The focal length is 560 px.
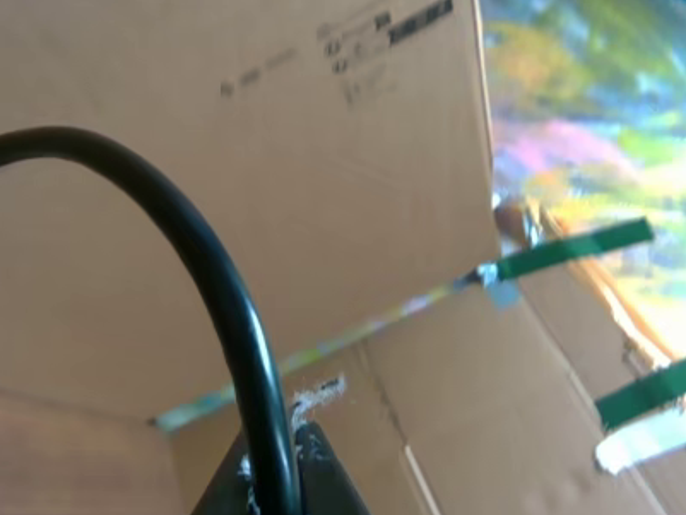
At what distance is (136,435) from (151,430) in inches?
2.42

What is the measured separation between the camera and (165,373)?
0.917 metres

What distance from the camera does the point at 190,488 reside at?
107.7cm

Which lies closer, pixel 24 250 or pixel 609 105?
pixel 24 250

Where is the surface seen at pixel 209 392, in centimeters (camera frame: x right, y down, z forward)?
(-26.5, 26.6, 107.9)

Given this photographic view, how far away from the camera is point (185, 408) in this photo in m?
1.093

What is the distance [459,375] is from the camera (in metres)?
0.985

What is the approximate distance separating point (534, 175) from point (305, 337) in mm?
520

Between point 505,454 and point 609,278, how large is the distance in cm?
33.9

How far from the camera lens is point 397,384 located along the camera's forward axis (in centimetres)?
101.6

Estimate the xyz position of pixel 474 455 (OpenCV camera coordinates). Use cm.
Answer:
(21.2, 32.4, 93.6)

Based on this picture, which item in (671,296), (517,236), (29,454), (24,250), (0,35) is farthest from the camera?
(517,236)

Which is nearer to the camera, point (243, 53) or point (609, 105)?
point (243, 53)

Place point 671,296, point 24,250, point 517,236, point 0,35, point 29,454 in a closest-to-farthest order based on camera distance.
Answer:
point 0,35
point 24,250
point 29,454
point 671,296
point 517,236

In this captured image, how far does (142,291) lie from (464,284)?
0.585 metres

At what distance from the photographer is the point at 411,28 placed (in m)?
0.506

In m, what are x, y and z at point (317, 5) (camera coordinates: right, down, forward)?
(-0.022, -0.205, 0.448)

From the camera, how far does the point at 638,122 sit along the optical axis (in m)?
1.049

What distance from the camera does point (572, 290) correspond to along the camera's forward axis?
3.202 ft

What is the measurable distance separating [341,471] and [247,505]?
1.4 cm

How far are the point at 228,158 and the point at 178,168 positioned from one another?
50 millimetres

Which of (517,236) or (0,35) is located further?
(517,236)

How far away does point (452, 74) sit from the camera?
1.883ft
